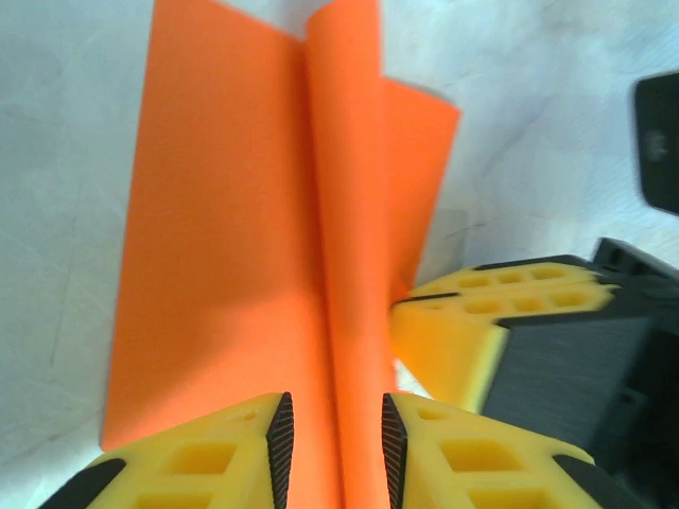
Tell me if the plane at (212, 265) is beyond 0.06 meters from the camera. Yes.
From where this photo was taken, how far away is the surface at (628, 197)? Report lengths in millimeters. 277 millimeters.
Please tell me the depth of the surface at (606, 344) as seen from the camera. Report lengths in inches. 4.2 inches.
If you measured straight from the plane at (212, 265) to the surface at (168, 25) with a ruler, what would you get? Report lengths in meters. 0.049 meters.
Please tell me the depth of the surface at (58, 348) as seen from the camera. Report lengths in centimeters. 8.0 centimeters.
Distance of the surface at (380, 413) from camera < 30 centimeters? Yes.
